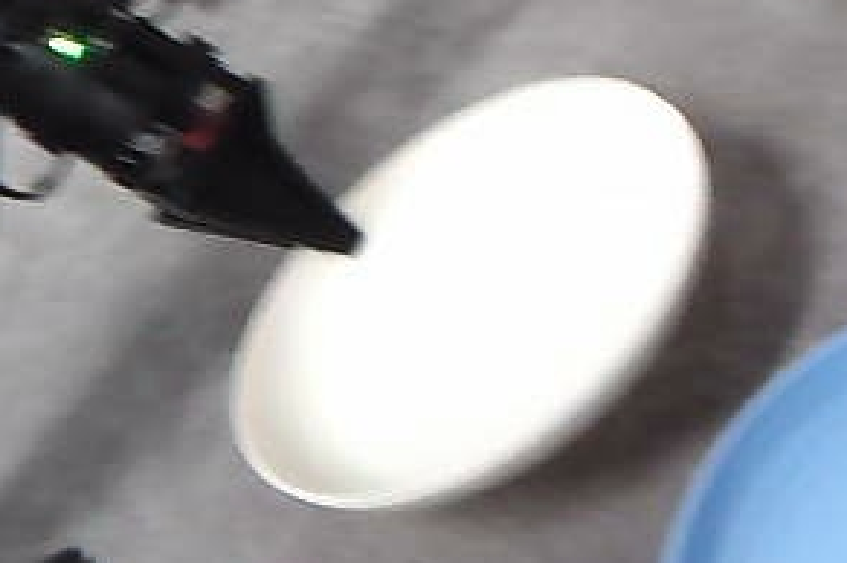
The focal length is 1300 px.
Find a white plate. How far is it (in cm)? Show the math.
Pixel: (410, 367)
Edge pixels: (288, 488), (668, 109)
Apparent span = √((668 − 288)² + (488 − 109)²) = 537 px
Actual span ≈ 19.1 cm
Depth = focal length × actual span ÷ apparent span = 1300 × 19.1 ÷ 537 = 46.2 cm
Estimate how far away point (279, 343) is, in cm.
52.1
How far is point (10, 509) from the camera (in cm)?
57.8
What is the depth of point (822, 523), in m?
0.40
